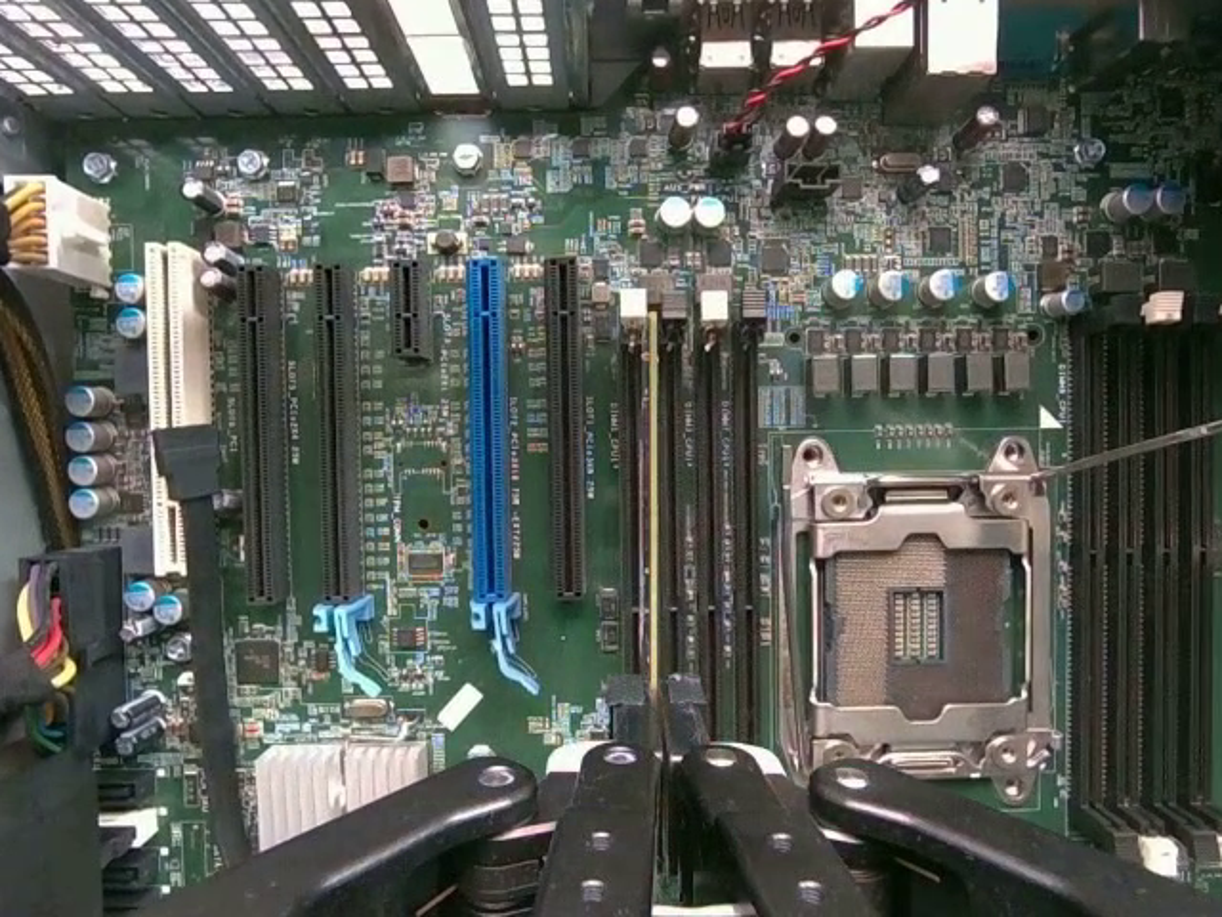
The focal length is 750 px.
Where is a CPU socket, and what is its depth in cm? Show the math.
Position in the image: (923, 621)
Endpoints: (785, 623), (1051, 621)
Apparent span = √((1051 - 785)² + (623 - 621)²) = 266 px
Actual span ≈ 7.5 cm
Distance = focal length × actual span / apparent span = 750 × 7.5 / 266 = 21.1 cm
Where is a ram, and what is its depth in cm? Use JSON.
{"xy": [653, 499], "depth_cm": 19.7}
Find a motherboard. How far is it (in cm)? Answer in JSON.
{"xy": [421, 478], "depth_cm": 20.6}
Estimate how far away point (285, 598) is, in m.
0.21
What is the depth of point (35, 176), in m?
0.18
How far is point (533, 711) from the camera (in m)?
0.21
